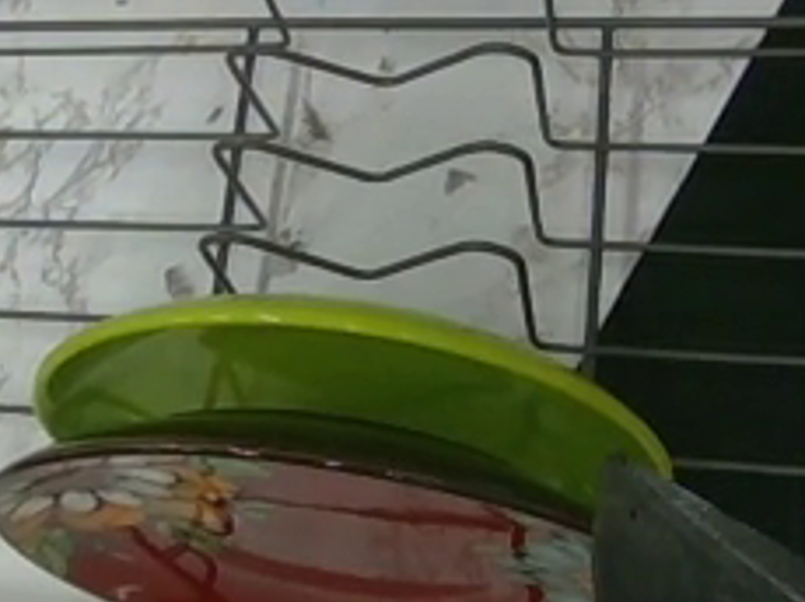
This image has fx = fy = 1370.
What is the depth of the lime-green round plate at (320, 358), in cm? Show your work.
Physical span: about 12.6 cm
Edge pixels: (54, 350), (647, 430)
Span in the image = sqrt((647 - 54)^2 + (430 - 350)^2) = 598 px
Distance from the camera = focal length * physical span / span in the image = 1370 * 12.6 / 598 = 28.9 cm
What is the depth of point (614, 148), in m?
0.414
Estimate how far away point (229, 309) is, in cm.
27.0
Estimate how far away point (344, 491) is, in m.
0.276
